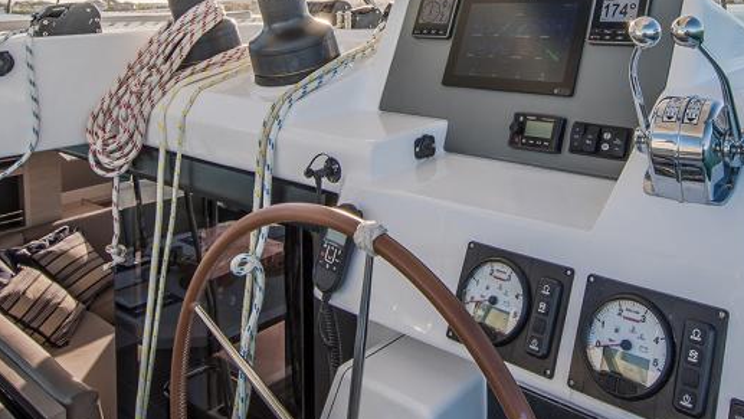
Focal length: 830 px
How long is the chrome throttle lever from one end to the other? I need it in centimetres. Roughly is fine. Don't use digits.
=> twenty-three centimetres
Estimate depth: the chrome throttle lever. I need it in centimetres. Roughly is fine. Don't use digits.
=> ninety-eight centimetres
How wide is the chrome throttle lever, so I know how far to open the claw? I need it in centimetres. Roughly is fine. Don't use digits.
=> twelve centimetres
